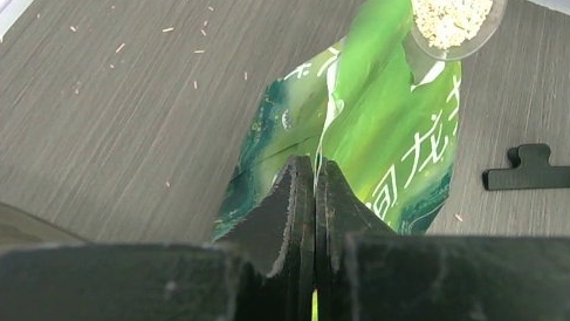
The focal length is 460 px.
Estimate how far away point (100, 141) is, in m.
0.436
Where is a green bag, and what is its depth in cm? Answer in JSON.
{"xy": [351, 108], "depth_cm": 17.5}
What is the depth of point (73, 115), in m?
0.445
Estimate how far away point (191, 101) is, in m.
0.464
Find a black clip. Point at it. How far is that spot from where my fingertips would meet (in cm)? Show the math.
Where the fingertips would meet: at (312, 167), depth ≈ 14.9 cm
Black clip: at (530, 172), depth ≈ 45.4 cm
Ahead = object depth - fingertip depth = 45.4 - 14.9 = 30.5 cm
Right of the fingertips ≈ 21.0 cm
Down from the fingertips ≈ 4.3 cm
Straight-line distance = √(ahead² + right² + down²) = √(30.5² + 21.0² + 4.3²) = 37.3 cm
